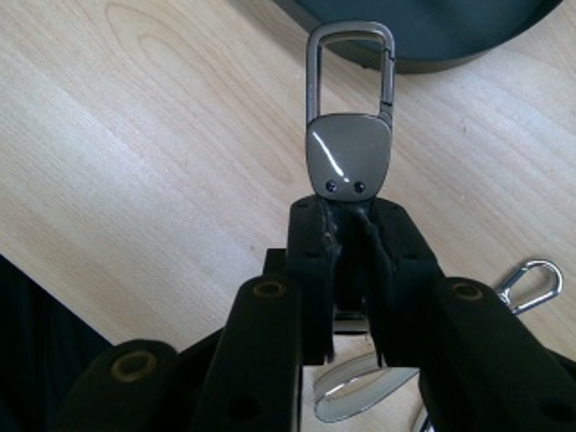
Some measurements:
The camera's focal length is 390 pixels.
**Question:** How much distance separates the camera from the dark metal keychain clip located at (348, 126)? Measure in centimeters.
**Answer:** 8.6 cm.

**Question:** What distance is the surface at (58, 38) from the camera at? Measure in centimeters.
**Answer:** 20.1 cm.

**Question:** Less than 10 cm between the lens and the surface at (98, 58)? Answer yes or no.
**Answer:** No.

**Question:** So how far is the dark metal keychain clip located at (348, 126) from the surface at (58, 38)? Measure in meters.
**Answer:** 0.186 m.

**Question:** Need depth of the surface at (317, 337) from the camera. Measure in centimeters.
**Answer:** 8.0 cm.

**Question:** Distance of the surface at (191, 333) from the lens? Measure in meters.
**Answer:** 0.218 m.

